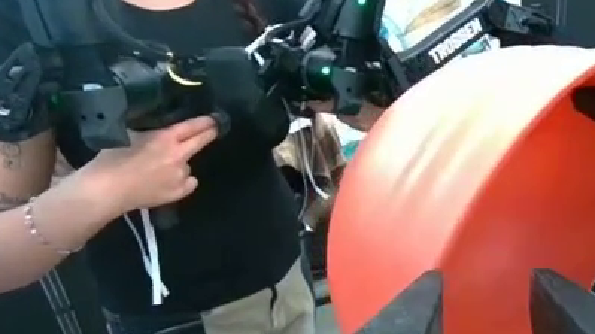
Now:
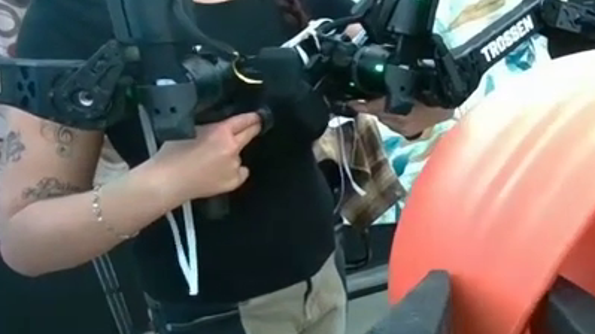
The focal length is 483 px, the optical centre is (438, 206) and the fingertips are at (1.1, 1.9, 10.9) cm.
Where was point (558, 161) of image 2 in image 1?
[453, 150]
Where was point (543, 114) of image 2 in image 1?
[444, 109]
